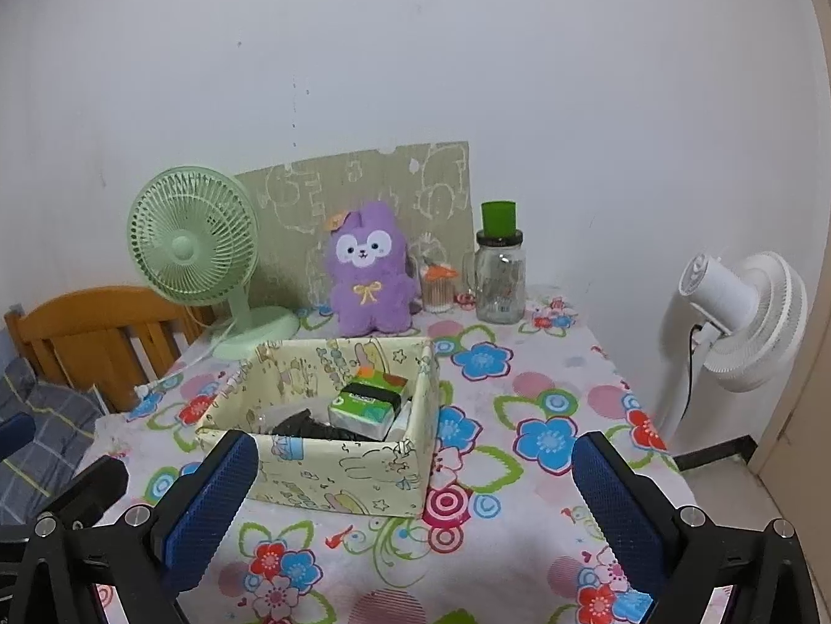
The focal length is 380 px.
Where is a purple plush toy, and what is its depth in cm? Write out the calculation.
Position in the image: (373, 291)
Opposite edges: (329, 272), (405, 265)
Apparent size = √((405 - 329)² + (272 - 265)²) = 76 px
True size ≈ 12.4 cm
Depth = focal length · true size / apparent size = 380 · 12.4 / 76 = 62.0 cm
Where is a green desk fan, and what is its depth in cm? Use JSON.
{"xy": [192, 219], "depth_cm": 43.8}
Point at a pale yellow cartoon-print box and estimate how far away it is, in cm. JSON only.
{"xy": [305, 473], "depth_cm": 27.7}
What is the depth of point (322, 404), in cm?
42.7
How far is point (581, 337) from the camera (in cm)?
52.9
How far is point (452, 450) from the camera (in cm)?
37.0
